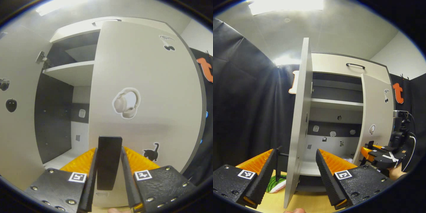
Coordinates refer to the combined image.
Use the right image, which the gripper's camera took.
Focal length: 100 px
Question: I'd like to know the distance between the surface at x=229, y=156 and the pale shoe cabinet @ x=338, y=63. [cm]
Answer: 89.6 cm

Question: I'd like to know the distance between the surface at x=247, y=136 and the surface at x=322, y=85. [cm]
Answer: 72.0 cm

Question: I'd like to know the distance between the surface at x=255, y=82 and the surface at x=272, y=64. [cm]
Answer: 37.9 cm

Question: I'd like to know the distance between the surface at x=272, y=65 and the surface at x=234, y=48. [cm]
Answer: 52.7 cm

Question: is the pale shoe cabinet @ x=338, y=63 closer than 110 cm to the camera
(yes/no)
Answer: yes

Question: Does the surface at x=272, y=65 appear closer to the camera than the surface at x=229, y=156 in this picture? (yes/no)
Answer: no

